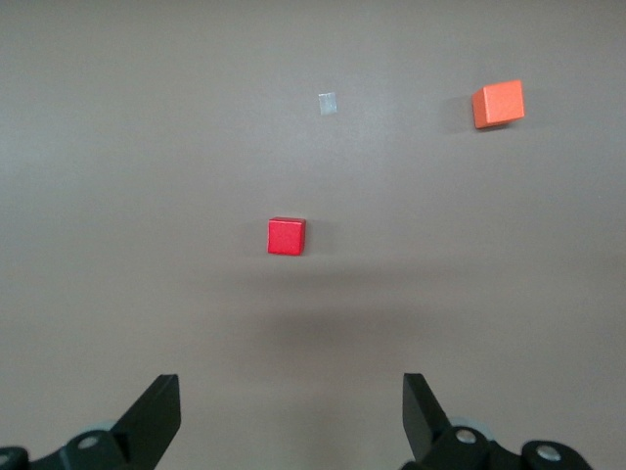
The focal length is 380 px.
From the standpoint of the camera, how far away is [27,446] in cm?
68.5

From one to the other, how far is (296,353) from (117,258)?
335 mm

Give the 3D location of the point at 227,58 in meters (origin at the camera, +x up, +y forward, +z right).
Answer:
(0.270, 0.563, -0.132)

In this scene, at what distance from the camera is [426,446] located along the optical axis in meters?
0.118

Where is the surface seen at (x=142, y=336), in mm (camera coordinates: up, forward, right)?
(-164, 638, -294)

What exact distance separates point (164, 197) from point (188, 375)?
0.991ft

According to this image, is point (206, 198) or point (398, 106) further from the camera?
point (206, 198)

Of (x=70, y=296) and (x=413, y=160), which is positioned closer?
(x=413, y=160)

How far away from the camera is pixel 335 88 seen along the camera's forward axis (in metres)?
0.558

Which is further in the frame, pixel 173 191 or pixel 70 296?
pixel 70 296

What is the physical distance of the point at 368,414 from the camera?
62.8 cm

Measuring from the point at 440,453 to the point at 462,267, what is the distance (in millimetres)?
521

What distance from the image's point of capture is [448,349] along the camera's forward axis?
0.602m

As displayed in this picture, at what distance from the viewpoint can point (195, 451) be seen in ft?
2.175

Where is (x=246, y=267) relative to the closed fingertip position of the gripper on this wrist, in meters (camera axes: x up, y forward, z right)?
(0.017, 0.444, -0.100)

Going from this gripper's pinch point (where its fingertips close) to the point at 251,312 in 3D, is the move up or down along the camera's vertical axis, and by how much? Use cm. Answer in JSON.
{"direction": "down", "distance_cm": 5.8}

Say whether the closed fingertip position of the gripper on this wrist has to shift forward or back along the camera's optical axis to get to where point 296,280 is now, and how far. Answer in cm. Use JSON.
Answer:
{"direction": "forward", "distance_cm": 44.1}

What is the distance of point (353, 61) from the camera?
55.1 cm

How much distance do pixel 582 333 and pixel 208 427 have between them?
2.069 feet

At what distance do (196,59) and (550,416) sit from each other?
0.790 meters

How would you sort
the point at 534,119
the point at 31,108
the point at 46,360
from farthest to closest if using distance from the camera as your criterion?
1. the point at 46,360
2. the point at 31,108
3. the point at 534,119

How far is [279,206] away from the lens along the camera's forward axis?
59.0 centimetres

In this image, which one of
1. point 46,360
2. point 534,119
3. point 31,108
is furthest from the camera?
point 46,360

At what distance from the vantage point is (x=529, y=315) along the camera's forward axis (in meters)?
0.585

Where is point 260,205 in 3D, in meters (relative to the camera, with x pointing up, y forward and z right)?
(0.053, 0.593, -0.086)

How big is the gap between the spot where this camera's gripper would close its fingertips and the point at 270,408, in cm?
53.1

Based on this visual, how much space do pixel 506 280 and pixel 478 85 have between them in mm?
293
